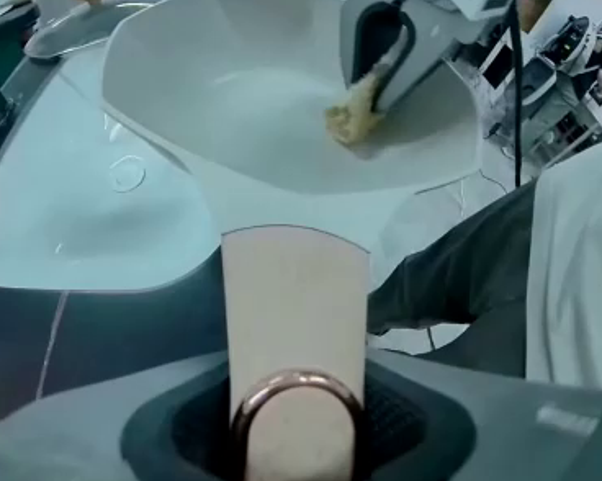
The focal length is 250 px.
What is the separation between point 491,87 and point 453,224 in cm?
178.3

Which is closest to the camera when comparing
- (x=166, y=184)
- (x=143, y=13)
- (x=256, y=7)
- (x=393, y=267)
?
(x=143, y=13)

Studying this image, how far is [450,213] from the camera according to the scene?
3.970ft

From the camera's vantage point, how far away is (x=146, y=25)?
148 millimetres

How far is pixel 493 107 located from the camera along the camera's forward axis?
178.3 cm

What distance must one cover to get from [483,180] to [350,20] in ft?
5.486

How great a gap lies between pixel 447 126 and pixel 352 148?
0.286 ft

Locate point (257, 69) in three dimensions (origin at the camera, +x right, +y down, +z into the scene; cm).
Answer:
(-5.1, -20.7, 25.4)

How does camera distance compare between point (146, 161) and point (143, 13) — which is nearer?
point (143, 13)

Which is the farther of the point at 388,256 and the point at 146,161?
the point at 388,256

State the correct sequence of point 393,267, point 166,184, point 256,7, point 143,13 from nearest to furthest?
point 143,13 → point 256,7 → point 166,184 → point 393,267

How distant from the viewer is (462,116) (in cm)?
17.3

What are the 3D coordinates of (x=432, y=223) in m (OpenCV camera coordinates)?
(0.663, -0.080, 1.164)

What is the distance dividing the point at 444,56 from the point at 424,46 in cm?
1.7

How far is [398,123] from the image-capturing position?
0.214m

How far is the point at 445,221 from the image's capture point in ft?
3.877

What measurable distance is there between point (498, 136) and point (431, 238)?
1.411 m

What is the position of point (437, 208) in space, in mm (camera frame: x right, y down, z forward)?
(721, -160, 1205)

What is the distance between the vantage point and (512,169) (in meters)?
1.512

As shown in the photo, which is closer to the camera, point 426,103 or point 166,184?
point 426,103

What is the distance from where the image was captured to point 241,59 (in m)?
0.244

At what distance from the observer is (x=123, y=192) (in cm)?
32.4

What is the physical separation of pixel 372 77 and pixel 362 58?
0.023 metres
